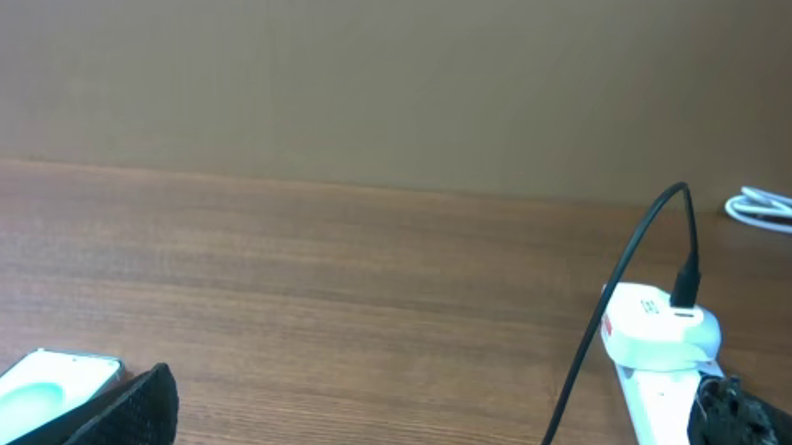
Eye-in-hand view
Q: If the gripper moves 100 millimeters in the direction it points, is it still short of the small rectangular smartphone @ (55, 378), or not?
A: Yes
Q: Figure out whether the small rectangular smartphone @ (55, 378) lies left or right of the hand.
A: Left
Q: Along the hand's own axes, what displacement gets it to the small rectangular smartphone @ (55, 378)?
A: Left 238 millimeters, down 164 millimeters and forward 180 millimeters
